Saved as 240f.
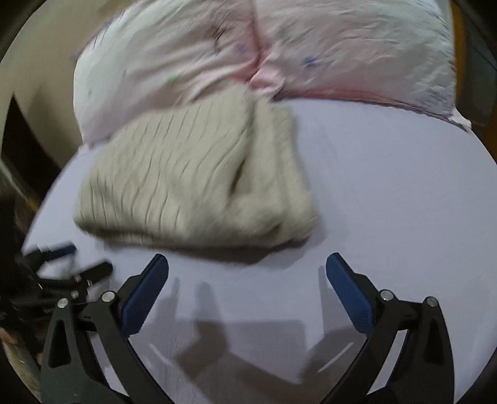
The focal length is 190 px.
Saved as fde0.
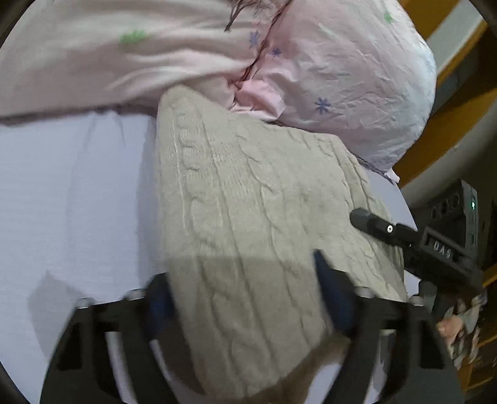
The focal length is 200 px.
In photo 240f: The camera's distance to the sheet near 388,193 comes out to 6 inches.
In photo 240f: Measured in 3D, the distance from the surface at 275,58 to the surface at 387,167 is 9 inches.
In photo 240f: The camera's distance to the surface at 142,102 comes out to 11 inches.
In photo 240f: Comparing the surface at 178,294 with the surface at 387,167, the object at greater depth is the surface at 387,167.
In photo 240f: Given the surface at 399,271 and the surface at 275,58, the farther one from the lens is the surface at 275,58.
